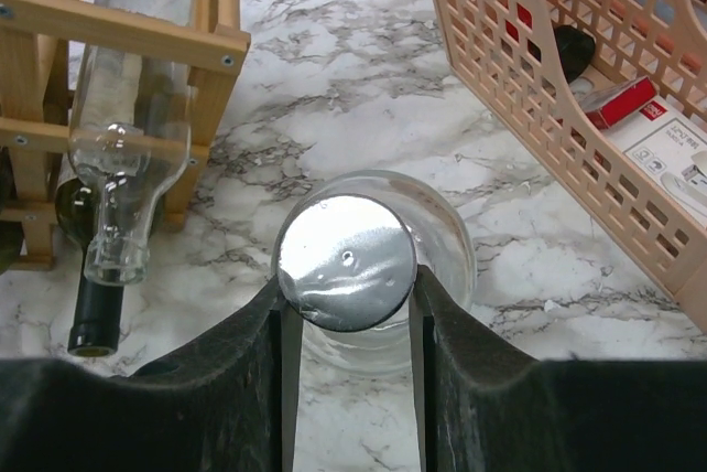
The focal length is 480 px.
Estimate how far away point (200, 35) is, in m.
0.26
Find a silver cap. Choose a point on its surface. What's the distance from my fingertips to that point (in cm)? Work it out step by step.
Where the fingertips would meet: pixel (360, 275), depth ≈ 14.9 cm
Silver cap: pixel (346, 255), depth ≈ 11.1 cm
Forward = object depth − fingertip depth = 11.1 − 14.9 = -3.8 cm
Right of the fingertips ≈ -0.2 cm
Down from the fingertips ≈ -1.0 cm
Distance = √(forward² + right² + down²) = √((-3.8)² + (-0.2)² + (-1.0)²) = 3.9 cm
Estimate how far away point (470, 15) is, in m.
0.33
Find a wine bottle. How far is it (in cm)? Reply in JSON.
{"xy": [94, 332], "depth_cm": 30.7}
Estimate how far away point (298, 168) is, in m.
0.42
